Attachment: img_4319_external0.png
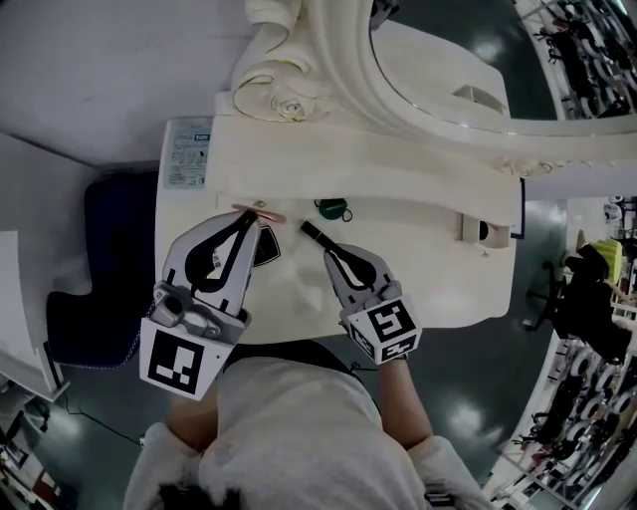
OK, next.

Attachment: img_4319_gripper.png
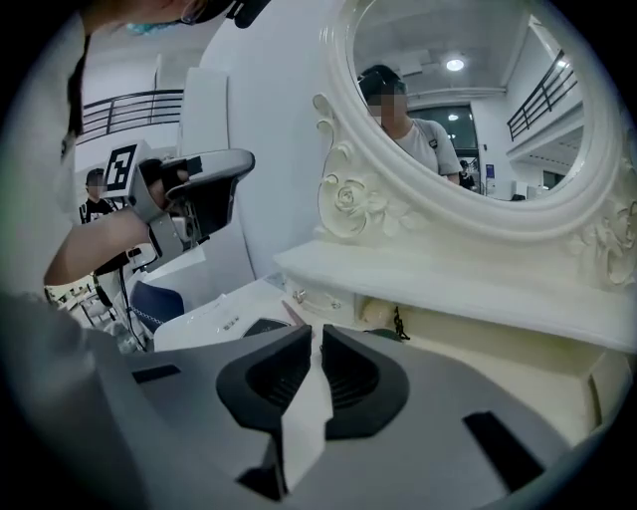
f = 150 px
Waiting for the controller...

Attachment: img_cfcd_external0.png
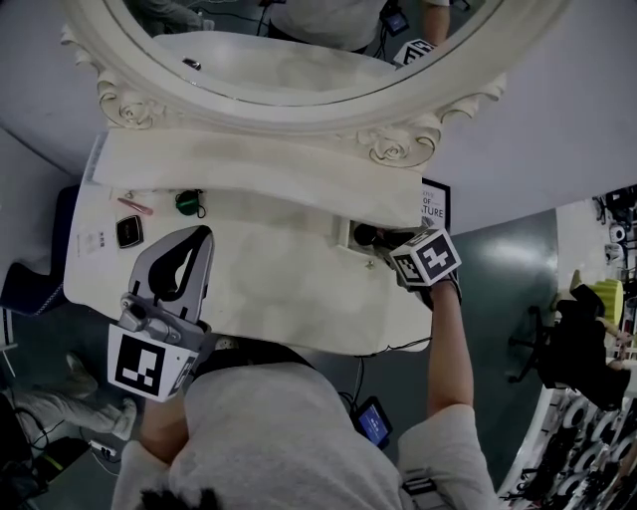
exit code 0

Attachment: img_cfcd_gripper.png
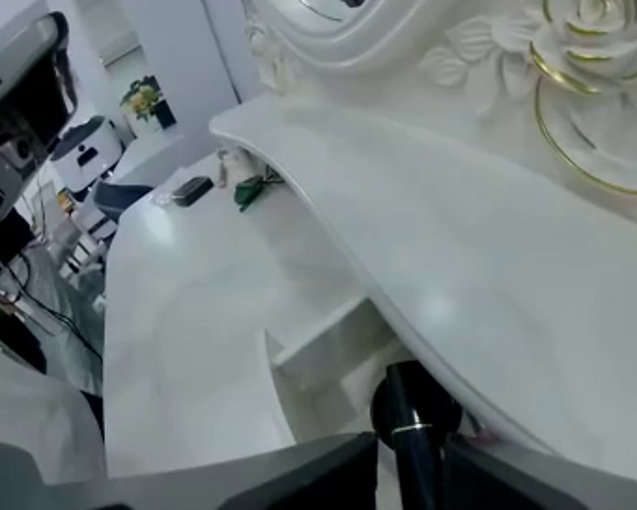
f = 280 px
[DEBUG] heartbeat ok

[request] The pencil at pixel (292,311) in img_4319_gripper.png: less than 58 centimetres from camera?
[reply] yep
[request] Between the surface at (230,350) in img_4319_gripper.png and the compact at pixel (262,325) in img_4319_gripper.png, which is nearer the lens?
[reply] the surface at (230,350) in img_4319_gripper.png
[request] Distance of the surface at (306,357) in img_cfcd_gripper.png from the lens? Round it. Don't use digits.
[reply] fifteen centimetres
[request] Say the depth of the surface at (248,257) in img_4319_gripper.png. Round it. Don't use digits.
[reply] eighty-nine centimetres
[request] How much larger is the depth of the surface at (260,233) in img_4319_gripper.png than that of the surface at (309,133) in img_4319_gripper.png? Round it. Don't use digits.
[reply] thirty-eight centimetres
